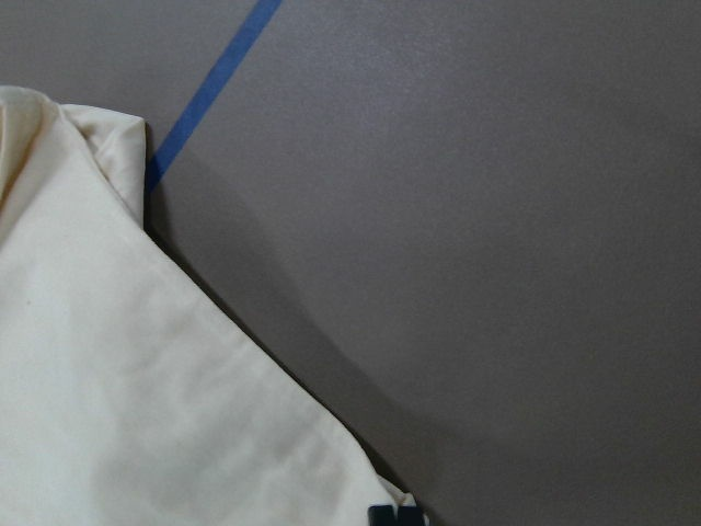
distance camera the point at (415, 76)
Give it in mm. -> The camera sees the point at (415, 76) at a depth of 197 millimeters.
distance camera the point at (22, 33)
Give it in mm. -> The camera sees the point at (22, 33) at a depth of 277 millimeters.
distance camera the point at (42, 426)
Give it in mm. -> The camera sees the point at (42, 426) at a depth of 231 millimeters.
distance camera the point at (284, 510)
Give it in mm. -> The camera sees the point at (284, 510) at a depth of 190 millimeters.
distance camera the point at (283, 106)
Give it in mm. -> The camera sees the point at (283, 106) at a depth of 217 millimeters.
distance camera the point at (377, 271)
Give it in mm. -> The camera sees the point at (377, 271) at a depth of 198 millimeters.
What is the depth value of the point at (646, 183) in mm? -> The point at (646, 183) appears at a camera distance of 167 millimeters.
